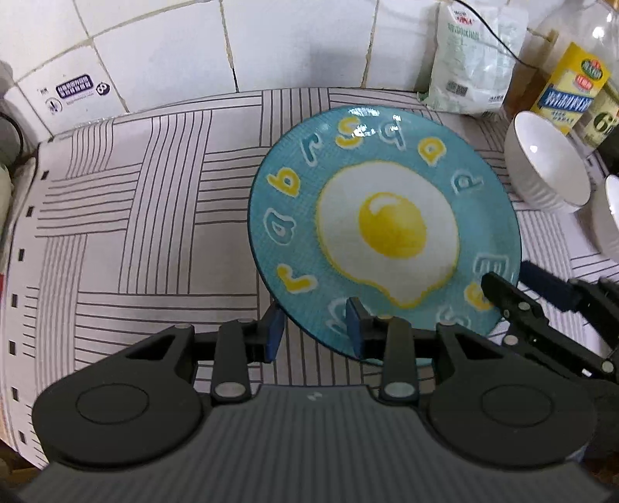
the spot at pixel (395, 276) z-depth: 18.5 cm
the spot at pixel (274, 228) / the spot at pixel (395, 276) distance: 8.4 cm
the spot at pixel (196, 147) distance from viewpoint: 26.9 cm
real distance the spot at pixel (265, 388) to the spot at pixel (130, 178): 27.8 cm
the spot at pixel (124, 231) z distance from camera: 23.0 cm
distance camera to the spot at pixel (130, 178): 25.2 cm
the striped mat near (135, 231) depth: 23.0 cm
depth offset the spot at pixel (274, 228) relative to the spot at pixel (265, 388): 11.4 cm
